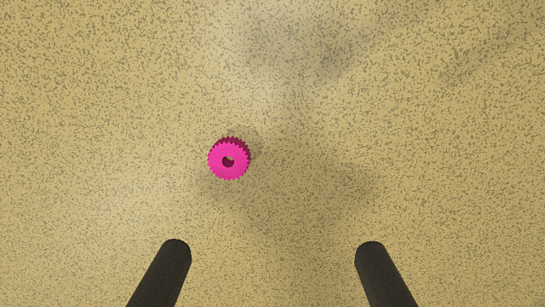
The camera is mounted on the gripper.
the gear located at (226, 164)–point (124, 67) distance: 109 millimetres.
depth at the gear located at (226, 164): 217 millimetres.
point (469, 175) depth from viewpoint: 227 millimetres.
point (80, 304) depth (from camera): 294 millimetres.
